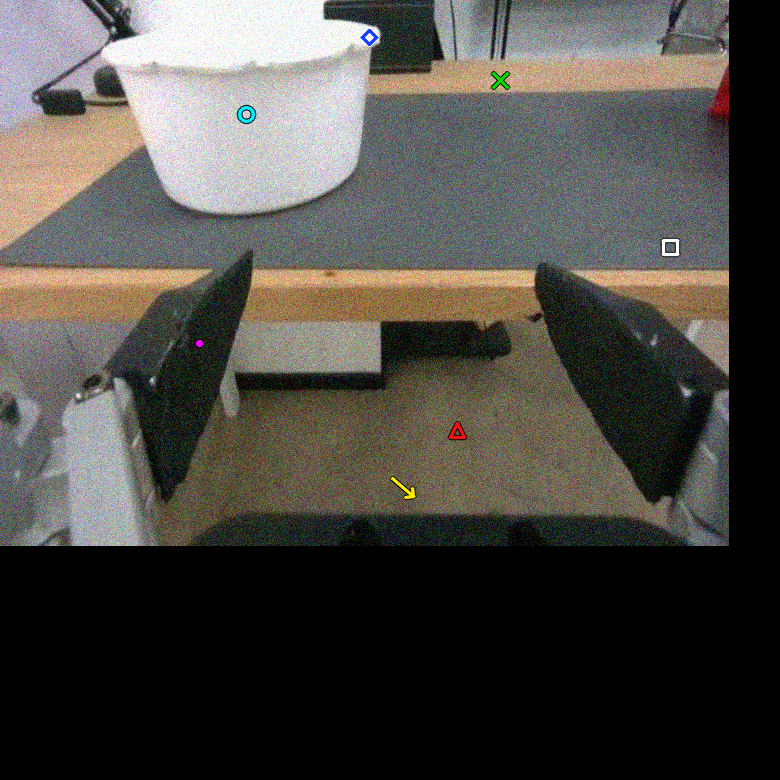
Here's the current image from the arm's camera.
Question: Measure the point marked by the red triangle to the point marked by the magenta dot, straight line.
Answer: About 109.1 centimetres.

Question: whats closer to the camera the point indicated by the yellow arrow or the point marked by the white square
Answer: The point marked by the white square.

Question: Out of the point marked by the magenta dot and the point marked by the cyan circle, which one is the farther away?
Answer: The point marked by the cyan circle.

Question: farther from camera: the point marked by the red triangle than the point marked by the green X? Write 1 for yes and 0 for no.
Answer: 1

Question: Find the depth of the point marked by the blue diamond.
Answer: About 30.6 centimetres.

